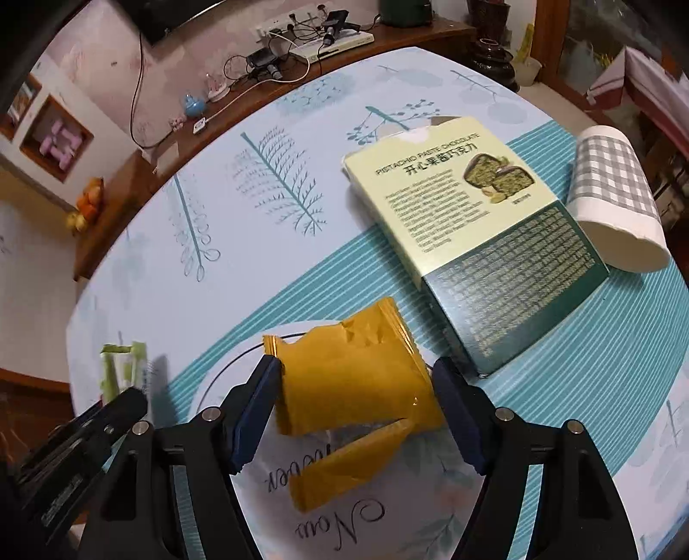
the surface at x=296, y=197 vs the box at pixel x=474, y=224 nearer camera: the box at pixel x=474, y=224
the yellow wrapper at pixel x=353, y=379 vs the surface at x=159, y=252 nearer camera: the yellow wrapper at pixel x=353, y=379
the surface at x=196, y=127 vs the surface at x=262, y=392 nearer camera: the surface at x=262, y=392
